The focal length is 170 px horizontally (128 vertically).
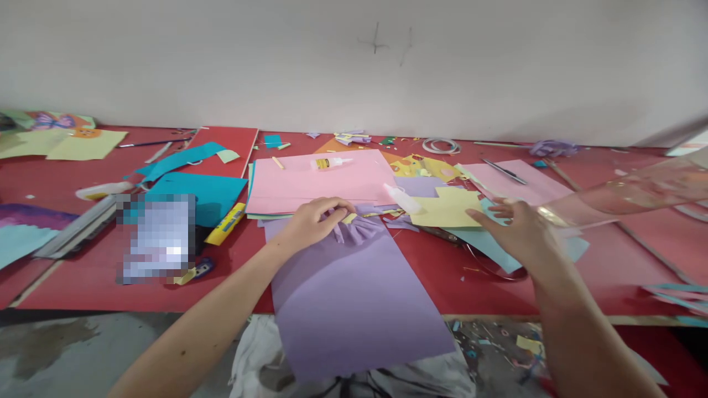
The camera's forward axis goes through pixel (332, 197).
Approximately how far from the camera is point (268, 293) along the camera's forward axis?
0.799ft

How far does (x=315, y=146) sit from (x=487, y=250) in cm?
46.7

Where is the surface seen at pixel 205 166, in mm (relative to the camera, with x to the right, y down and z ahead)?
(-287, -94, 392)

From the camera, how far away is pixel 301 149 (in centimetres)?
46.5

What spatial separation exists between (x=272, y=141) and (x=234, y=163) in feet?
0.470

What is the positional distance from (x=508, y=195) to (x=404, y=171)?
0.232 meters

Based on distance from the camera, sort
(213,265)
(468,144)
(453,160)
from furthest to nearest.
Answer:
(468,144) → (453,160) → (213,265)

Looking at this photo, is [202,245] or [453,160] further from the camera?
[453,160]

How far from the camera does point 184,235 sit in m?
0.290

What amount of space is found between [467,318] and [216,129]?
0.735 m

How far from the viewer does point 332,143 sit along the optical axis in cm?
48.3

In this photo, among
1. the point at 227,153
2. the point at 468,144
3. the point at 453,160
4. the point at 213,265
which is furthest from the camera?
the point at 468,144

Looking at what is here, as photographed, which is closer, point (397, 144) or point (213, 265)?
point (213, 265)

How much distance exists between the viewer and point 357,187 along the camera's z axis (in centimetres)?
37.5

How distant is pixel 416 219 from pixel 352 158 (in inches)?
9.53

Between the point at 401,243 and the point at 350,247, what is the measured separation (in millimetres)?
93

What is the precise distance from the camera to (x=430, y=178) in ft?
1.343

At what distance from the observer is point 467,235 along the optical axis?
11.95 inches

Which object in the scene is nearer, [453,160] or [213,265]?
[213,265]

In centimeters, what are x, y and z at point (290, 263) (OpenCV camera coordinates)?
(-6.7, 13.9, 27.5)

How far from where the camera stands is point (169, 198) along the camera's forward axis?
288mm

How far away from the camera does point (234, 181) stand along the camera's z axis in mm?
376

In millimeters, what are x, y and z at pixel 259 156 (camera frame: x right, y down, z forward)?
(-185, -140, 443)
